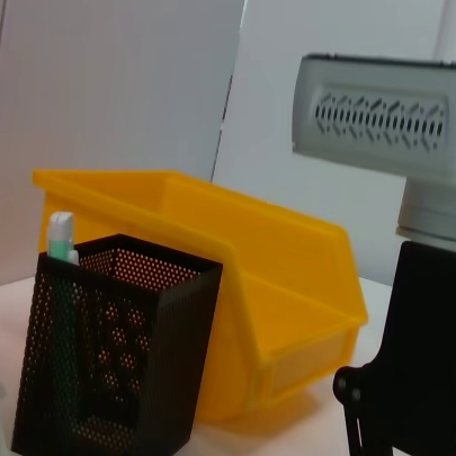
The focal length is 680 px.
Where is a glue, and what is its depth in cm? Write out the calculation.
Position in the image: (62, 243)
Edges: (63, 212), (63, 260)
Apparent size = 260 − 212 = 48 px
Real size ≈ 2.5 cm
Depth = focal length × real size ÷ apparent size = 680 × 2.5 ÷ 48 = 35.4 cm
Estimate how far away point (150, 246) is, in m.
0.406
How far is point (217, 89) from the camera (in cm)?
86.2
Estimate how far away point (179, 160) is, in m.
0.812
